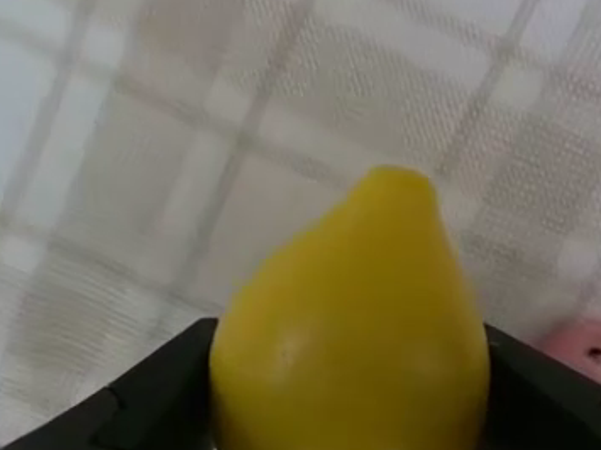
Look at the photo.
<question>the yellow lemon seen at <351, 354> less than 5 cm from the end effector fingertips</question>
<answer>yes</answer>
